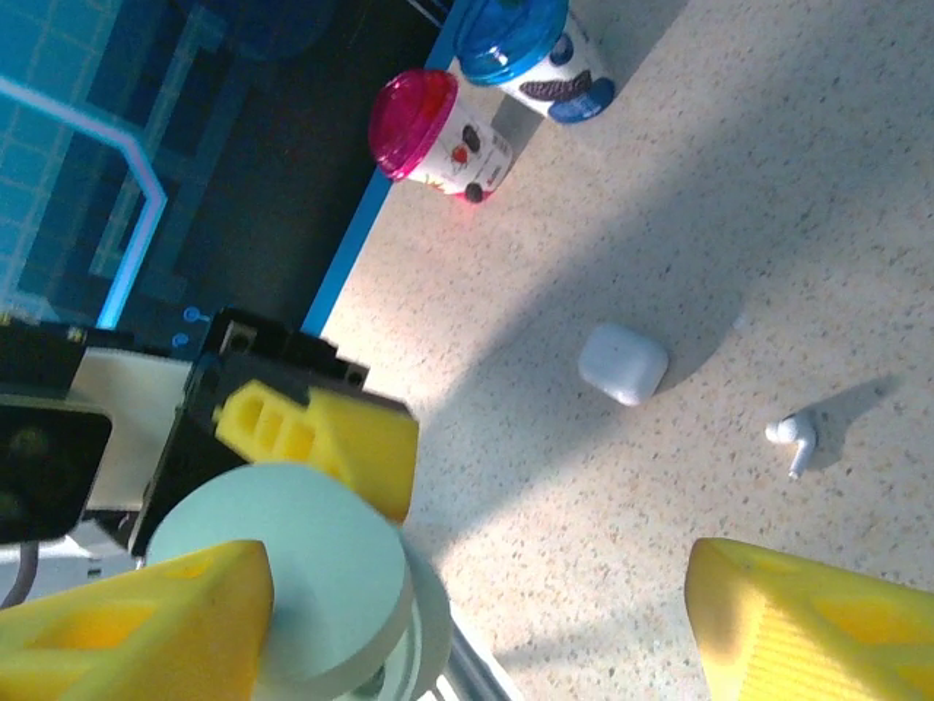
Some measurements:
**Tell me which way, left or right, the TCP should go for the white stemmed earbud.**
Right.

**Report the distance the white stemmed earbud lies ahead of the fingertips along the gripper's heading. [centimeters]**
17.8 cm.

